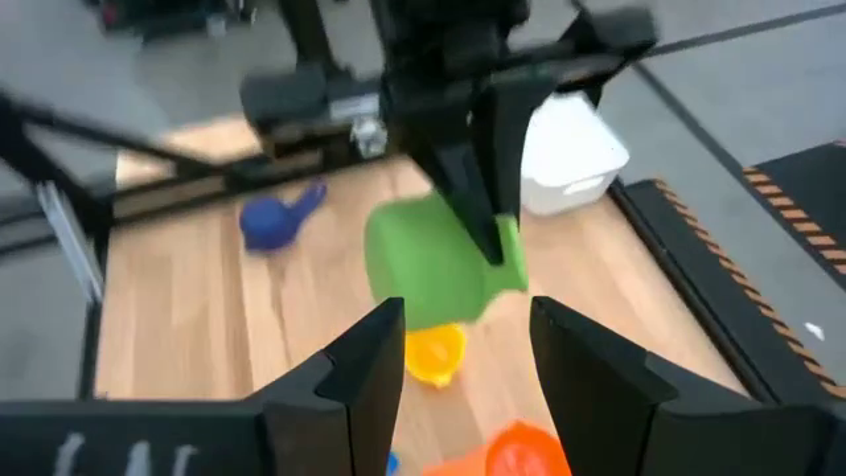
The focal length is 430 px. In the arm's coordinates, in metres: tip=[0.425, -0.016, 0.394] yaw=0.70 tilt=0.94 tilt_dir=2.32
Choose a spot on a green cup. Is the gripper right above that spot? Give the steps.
Green cup: at (430, 269)
Going straight down, the gripper lands at: (463, 471)
Gap right in the picture ≈ -0.014 m
Gap up in the picture ≈ 0.059 m
Picture right, in the arm's axes = (cos(yaw), sin(yaw)) = (cos(0.70), sin(0.70)) = (0.765, 0.644)
Picture up, in the arm's axes = (-sin(yaw), cos(yaw)) = (-0.644, 0.765)
Move = gap right × picture right + gap up × picture up = -0.014 × (0.765, 0.644) + 0.059 × (-0.644, 0.765) = (-0.049, 0.036) m
New position = tip + move = (0.425, -0.016) + (-0.049, 0.036) = (0.376, 0.020) m
Distance to move = √((-0.049)² + 0.036²) = 0.061 m
Lined up (within 0.02 m)? 0.061 ≥ 0.02, so no
